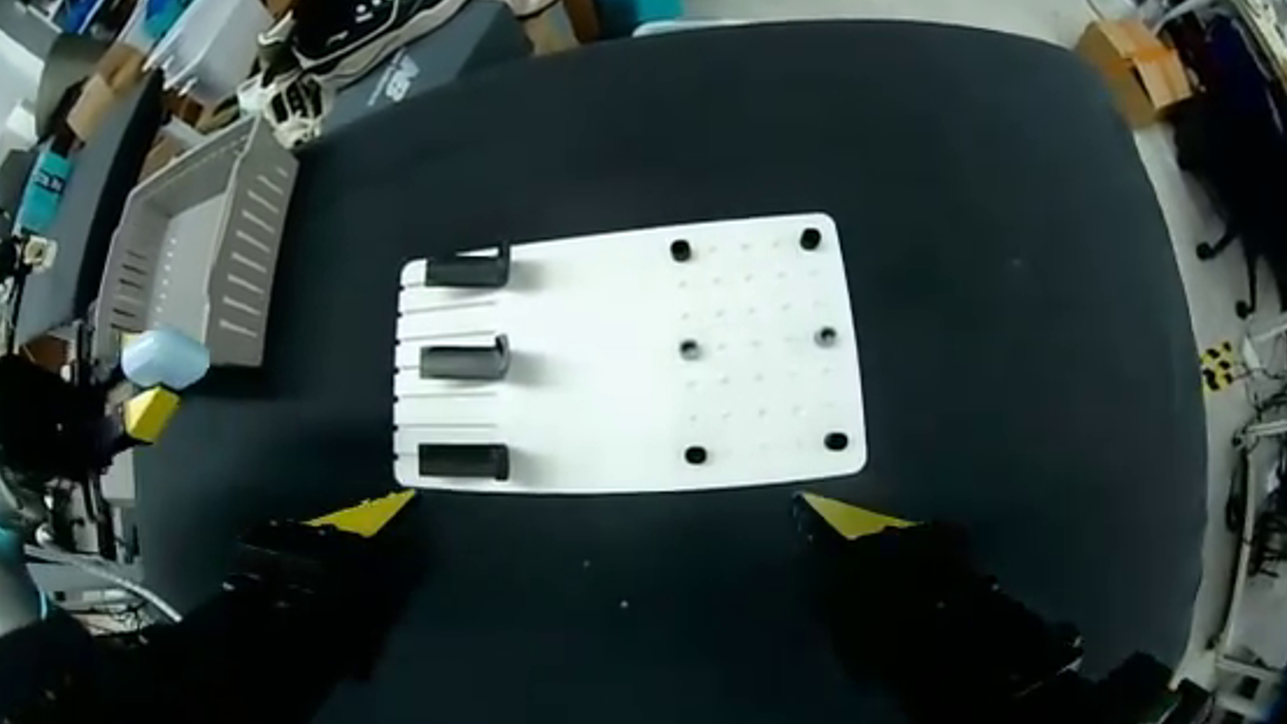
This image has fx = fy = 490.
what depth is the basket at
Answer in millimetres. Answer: 444 mm
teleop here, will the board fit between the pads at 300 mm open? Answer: yes
